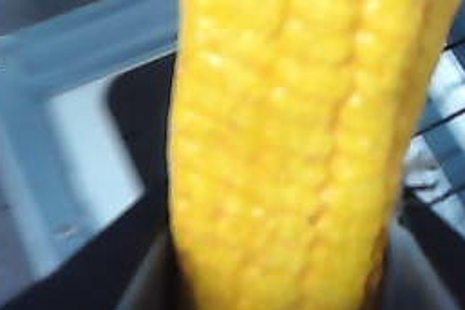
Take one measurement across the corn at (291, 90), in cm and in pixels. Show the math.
Physical size ≈ 3.1 cm
Edge pixels: (173, 81), (424, 101)
Size in pixels = sqrt((424 - 173)^2 + (101 - 81)^2) = 252 px
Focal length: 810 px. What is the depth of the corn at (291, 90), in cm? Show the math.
Depth = focal length * physical size / size in pixels = 810 * 3.1 / 252 = 10.0 cm
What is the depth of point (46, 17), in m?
0.376
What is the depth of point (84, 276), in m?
0.095
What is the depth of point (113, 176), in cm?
30.6
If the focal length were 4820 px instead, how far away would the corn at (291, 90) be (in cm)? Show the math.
Depth = focal length * physical size / size in pixels = 4820 * 3.1 / 252 = 59.3 cm
